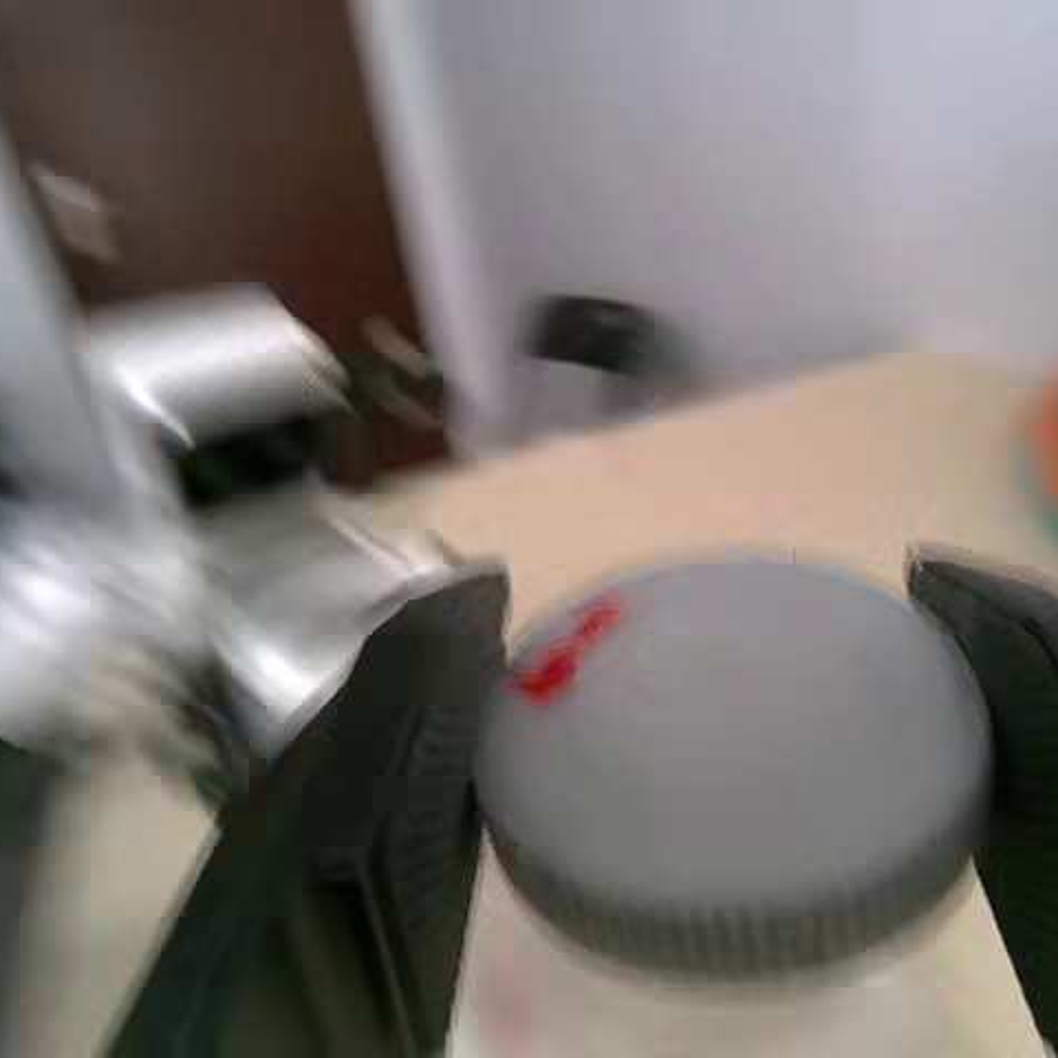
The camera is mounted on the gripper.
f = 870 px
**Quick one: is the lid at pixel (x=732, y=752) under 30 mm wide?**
no

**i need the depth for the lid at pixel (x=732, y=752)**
77 mm

